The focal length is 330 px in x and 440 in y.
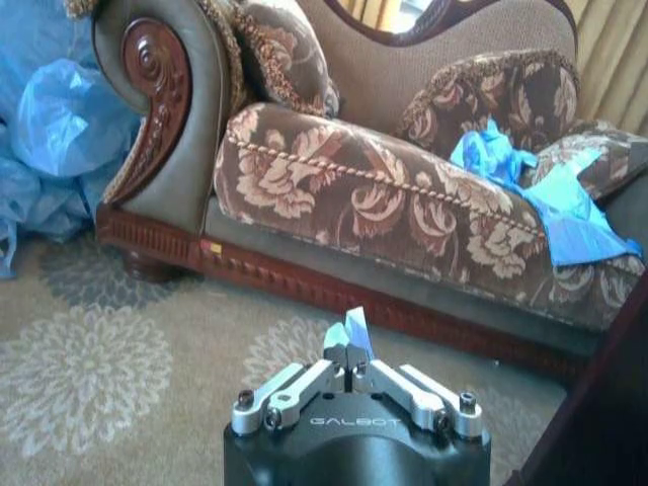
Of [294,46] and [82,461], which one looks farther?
[294,46]

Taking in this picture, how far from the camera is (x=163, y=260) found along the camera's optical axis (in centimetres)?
90.7

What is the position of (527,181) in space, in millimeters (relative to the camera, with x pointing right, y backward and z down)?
(778, -1295, -191)

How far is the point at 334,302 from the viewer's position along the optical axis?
0.991 meters

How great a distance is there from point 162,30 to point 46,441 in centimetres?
66.6

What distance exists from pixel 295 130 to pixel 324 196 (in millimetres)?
144

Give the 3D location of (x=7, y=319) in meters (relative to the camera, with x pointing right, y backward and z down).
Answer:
(-0.720, -0.731, 0.123)

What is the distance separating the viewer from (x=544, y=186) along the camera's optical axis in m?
1.224

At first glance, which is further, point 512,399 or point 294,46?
point 512,399

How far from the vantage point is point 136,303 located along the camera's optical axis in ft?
2.920

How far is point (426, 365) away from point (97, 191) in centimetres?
109.1

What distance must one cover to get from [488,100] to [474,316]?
2.523 feet

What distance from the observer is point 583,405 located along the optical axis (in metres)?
0.680

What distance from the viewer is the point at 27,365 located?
2.213 feet

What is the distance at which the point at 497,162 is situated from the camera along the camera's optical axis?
1236mm

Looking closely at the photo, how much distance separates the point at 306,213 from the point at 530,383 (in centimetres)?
100.1

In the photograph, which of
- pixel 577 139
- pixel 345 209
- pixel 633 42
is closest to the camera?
pixel 345 209

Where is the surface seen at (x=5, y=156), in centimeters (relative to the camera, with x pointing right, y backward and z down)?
(-81.1, -82.0, -16.9)

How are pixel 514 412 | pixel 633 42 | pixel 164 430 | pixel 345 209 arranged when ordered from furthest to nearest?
1. pixel 633 42
2. pixel 514 412
3. pixel 345 209
4. pixel 164 430

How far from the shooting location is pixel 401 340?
1.161 m

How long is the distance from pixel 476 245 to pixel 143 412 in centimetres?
85.4

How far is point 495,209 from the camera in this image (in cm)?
90.0
